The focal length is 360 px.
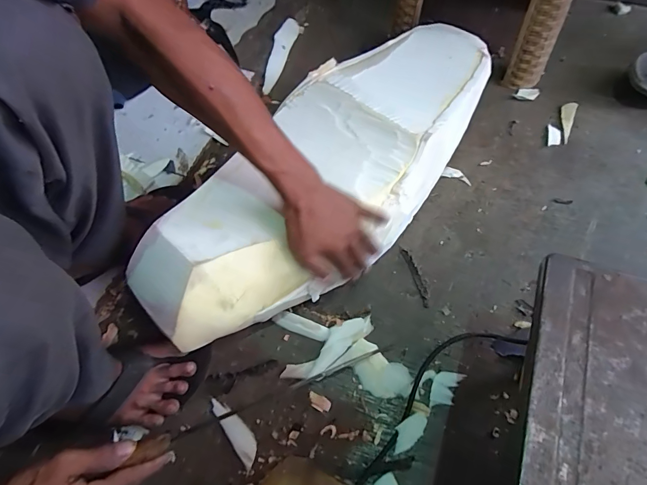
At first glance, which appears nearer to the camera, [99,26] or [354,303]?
[99,26]

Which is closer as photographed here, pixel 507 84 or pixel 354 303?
pixel 354 303

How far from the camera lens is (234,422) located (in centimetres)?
49.7

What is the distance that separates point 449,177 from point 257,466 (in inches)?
21.57

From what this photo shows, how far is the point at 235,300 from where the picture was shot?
461 millimetres

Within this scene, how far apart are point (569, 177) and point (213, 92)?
611 millimetres

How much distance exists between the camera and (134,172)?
680 mm

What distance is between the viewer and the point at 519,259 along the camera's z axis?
57.4 centimetres

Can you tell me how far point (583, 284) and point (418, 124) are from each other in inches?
13.53

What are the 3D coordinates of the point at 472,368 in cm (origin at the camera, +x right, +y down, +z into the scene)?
(20.8, 17.6, 50.4)

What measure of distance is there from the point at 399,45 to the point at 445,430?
0.652m

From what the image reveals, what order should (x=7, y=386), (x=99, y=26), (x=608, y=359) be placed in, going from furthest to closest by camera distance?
(x=99, y=26), (x=608, y=359), (x=7, y=386)

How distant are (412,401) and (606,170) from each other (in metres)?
0.539

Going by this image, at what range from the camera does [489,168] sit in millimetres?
657

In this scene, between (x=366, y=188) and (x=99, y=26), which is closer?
(x=99, y=26)

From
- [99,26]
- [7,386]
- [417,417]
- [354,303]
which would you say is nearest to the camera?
[7,386]

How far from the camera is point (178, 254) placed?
0.437m

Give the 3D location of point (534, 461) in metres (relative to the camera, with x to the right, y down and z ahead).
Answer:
(0.148, 0.154, 0.254)

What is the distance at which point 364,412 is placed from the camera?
49.2cm

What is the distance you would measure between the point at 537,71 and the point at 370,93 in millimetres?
362

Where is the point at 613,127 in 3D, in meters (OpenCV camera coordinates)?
(0.549, -0.219, 0.684)

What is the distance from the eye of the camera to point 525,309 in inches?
21.01

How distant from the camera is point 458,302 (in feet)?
1.798
